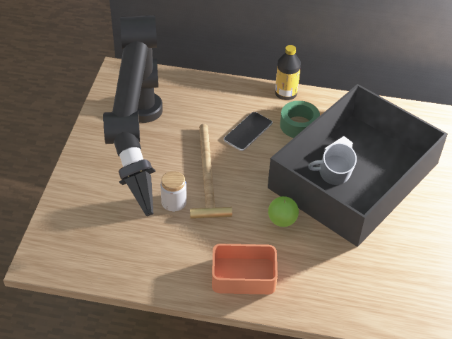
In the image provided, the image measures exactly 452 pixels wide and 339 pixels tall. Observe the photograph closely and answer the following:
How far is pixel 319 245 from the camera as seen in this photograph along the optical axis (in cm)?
202.7

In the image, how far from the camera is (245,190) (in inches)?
84.54

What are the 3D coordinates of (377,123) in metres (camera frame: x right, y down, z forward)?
(0.443, -0.135, 2.300)

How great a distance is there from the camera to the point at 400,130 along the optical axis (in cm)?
225.3

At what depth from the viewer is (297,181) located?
2043mm

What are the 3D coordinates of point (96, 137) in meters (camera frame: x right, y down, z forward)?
(-0.374, -0.093, 2.270)

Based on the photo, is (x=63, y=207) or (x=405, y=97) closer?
(x=63, y=207)

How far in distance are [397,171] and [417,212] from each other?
149 mm

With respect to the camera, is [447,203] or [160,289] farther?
[447,203]

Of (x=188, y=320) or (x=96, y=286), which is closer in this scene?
(x=96, y=286)

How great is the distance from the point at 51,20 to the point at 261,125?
2206mm

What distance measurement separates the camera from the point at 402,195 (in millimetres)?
2108

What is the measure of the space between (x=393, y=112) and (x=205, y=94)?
570 millimetres

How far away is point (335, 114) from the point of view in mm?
2247

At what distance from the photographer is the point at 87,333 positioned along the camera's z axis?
288.8 centimetres

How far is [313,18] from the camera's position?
2408 millimetres

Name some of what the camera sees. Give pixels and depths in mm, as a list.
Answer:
- phone (248, 131): 2289 mm
- hammer (208, 183): 2128 mm

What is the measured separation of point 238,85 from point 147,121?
31.9 cm
